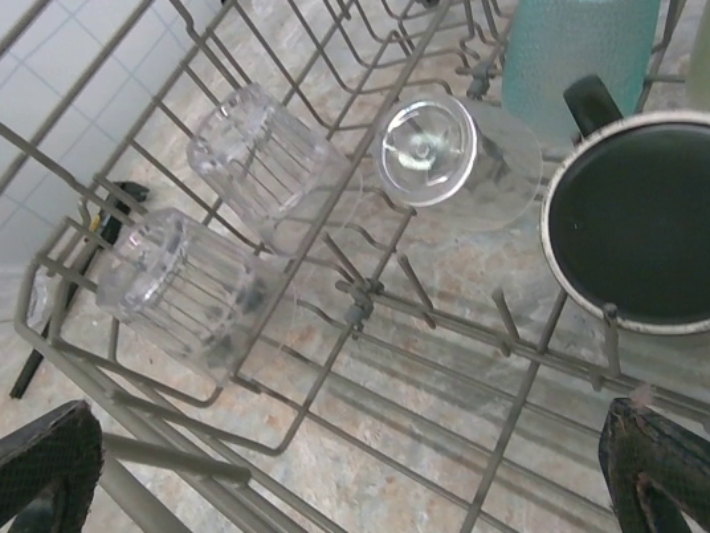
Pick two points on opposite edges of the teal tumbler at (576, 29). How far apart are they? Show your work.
True size ≈ 6.7 cm
Opposite edges: (514, 18), (652, 44)
Apparent size = √((652 - 514)² + (44 - 18)²) = 140 px
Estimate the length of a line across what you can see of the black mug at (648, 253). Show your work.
True size ≈ 7.9 cm
Opposite edges: (648, 113), (648, 333)
Apparent size = 333 - 113 = 220 px
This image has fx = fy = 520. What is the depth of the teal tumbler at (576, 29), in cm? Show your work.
Depth = focal length · true size / apparent size = 520 · 6.7 / 140 = 24.9 cm
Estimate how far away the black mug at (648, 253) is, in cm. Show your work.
Depth = focal length · true size / apparent size = 520 · 7.9 / 220 = 18.7 cm
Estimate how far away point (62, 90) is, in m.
0.634
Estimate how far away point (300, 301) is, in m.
0.367
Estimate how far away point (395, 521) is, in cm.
27.7
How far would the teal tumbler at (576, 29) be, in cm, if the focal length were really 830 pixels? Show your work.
Depth = focal length · true size / apparent size = 830 · 6.7 / 140 = 39.7 cm
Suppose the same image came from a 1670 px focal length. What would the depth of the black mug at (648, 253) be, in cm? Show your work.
Depth = focal length · true size / apparent size = 1670 · 7.9 / 220 = 60.0 cm
